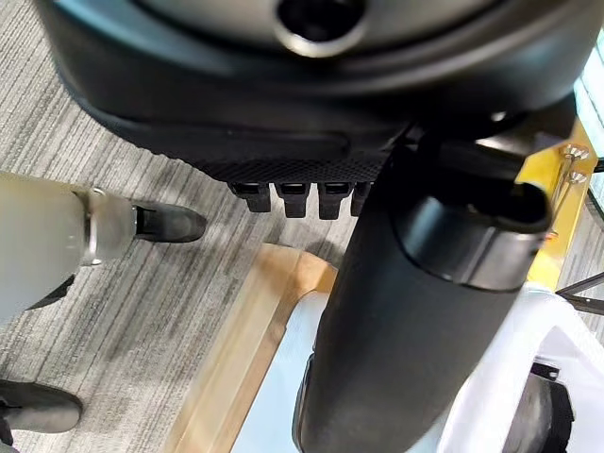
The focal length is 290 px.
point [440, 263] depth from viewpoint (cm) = 6.4
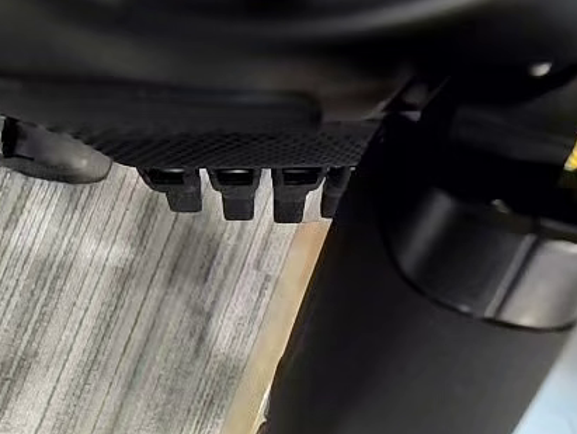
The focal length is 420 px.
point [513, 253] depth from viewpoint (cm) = 5.9
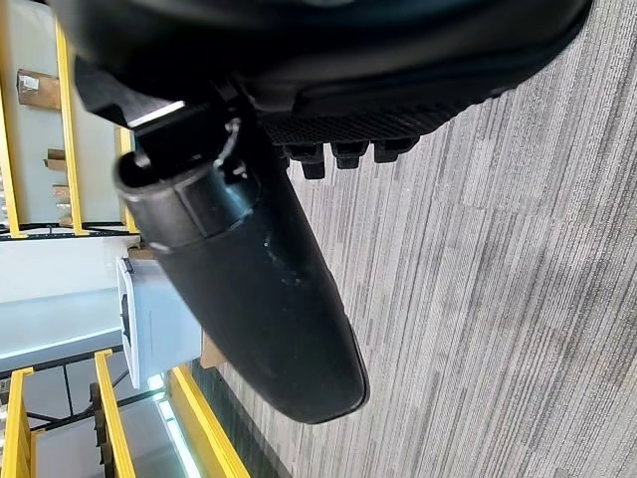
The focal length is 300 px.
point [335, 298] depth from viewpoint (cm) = 9.0
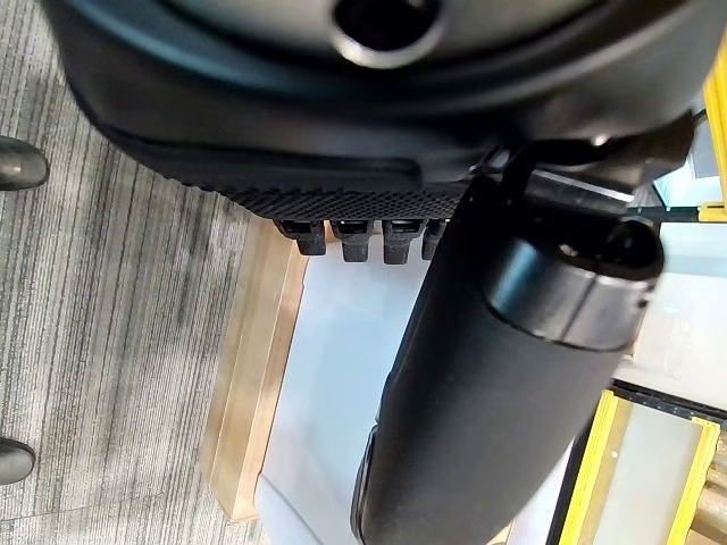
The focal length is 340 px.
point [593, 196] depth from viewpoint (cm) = 6.3
